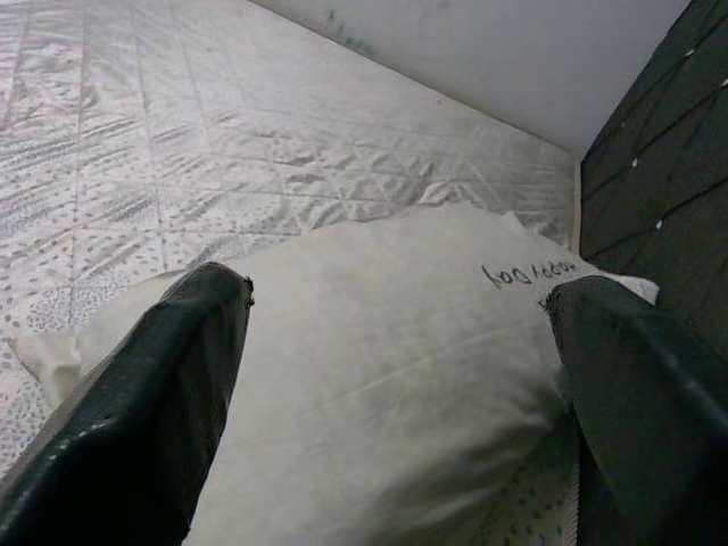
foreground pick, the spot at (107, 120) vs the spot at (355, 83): spot at (107, 120)
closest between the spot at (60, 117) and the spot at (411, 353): spot at (411, 353)
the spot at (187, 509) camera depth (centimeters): 7.2
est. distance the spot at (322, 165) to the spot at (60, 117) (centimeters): 40.8
